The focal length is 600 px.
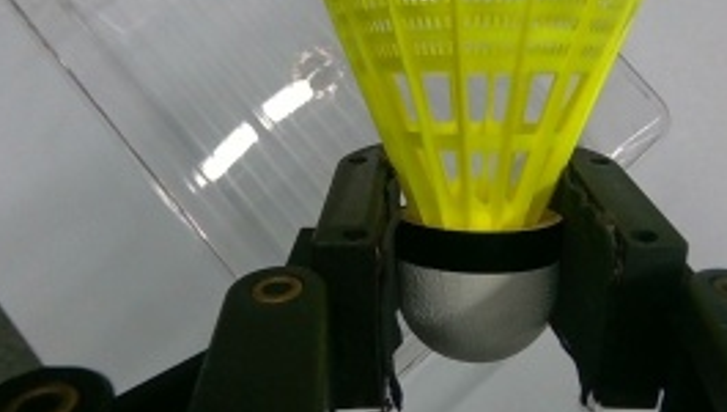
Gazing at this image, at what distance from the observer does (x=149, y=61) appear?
29.7 cm

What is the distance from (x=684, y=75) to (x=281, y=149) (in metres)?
0.20

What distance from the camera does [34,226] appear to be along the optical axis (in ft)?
0.96

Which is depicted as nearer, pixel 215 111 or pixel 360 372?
pixel 360 372

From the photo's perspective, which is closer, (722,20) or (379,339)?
(379,339)

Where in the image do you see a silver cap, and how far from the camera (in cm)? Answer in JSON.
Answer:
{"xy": [478, 306], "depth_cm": 8.9}

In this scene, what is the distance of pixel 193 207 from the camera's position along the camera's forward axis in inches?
11.35

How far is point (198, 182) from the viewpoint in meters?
0.29

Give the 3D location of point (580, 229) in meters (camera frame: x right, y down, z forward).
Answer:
(0.032, 0.003, 0.085)

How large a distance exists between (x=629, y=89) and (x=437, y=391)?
0.17 metres

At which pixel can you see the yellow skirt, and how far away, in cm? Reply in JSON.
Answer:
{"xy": [481, 12], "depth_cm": 7.5}

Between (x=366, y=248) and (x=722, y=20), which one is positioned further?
(x=722, y=20)

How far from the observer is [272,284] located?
7.6 centimetres

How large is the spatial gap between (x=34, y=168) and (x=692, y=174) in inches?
12.44

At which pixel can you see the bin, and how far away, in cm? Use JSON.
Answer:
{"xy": [193, 81], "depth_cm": 29.4}

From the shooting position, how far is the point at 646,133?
0.903ft

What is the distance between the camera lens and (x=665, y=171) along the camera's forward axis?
0.27 m

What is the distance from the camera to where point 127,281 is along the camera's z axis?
0.942 feet

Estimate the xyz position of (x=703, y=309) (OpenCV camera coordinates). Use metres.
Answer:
(0.039, 0.012, 0.065)

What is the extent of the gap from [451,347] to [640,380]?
0.093 feet
